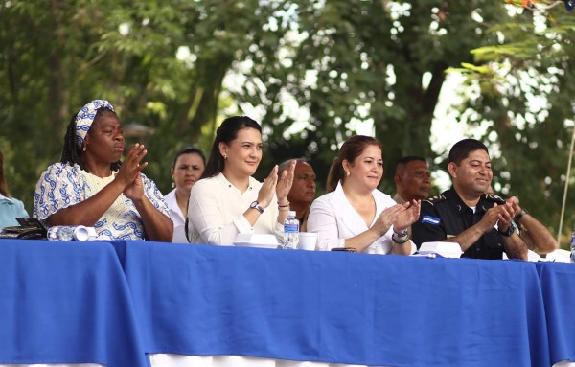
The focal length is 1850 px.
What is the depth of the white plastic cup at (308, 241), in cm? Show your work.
Opposite edges: (298, 241), (317, 241)
Physical size: about 7.9 cm
Size in pixels = 317 - 298 = 19 px
Distance from the camera = focal length * physical size / size in pixels = 1850 * 7.9 / 19 = 769.2 cm
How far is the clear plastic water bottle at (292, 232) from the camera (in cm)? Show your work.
Opposite edges: (292, 210), (290, 249)
Physical size: about 16.3 cm
Size in pixels = sqrt((292 - 290)^2 + (249 - 210)^2) = 39 px
Distance from the camera = focal length * physical size / size in pixels = 1850 * 16.3 / 39 = 773.2 cm
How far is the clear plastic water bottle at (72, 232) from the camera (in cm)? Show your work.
Opposite edges: (47, 233), (97, 233)
Physical size: about 19.1 cm
Size in pixels = 97 - 47 = 50 px
Distance from the camera = focal length * physical size / size in pixels = 1850 * 19.1 / 50 = 706.7 cm
